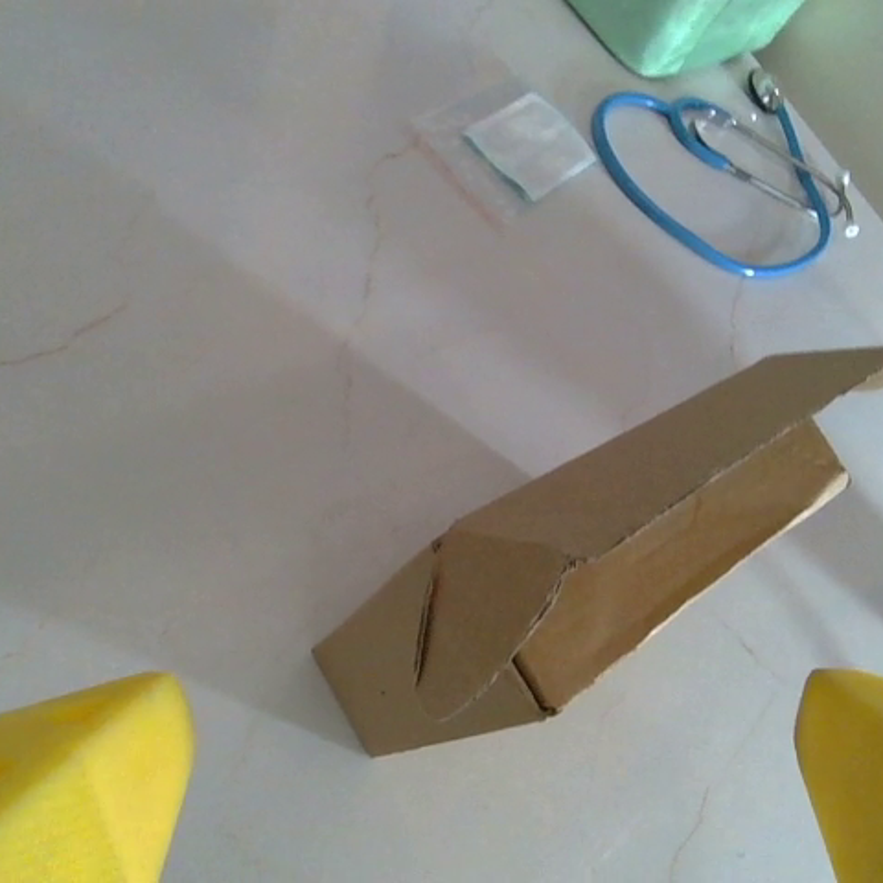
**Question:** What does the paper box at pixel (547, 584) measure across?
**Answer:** 5 cm

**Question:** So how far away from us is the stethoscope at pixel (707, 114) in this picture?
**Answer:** 60 cm

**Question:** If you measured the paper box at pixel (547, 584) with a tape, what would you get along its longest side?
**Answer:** 23 cm

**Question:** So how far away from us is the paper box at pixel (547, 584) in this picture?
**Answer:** 15 cm

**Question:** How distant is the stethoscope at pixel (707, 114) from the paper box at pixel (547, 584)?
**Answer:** 57 cm

